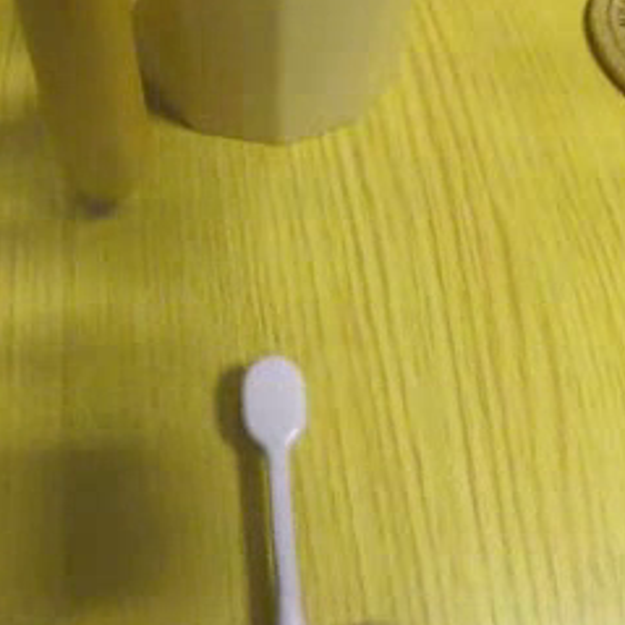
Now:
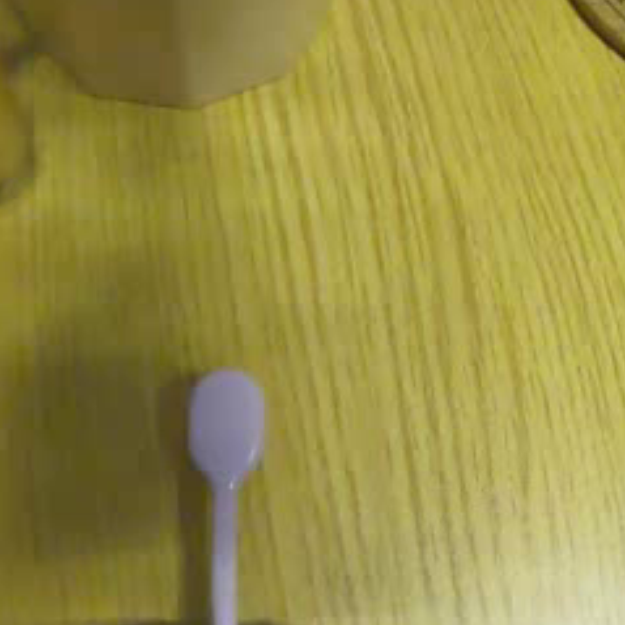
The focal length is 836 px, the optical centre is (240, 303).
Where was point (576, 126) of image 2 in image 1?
[605, 169]
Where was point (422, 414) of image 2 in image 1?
[476, 402]
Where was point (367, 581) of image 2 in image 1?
[428, 543]
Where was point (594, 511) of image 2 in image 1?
[622, 489]
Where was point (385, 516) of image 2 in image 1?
[444, 487]
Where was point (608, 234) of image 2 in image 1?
out of view
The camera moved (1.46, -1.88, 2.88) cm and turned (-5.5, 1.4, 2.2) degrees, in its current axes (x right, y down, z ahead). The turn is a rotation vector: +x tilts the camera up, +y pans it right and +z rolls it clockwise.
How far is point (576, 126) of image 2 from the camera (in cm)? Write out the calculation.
In image 1: (605, 169)
Lens distortion: too large to triangulate
Estimated depth ≈ 18.3 cm
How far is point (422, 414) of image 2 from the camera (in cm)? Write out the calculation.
In image 1: (476, 402)
Lens distortion: too large to triangulate
Estimated depth ≈ 16.1 cm
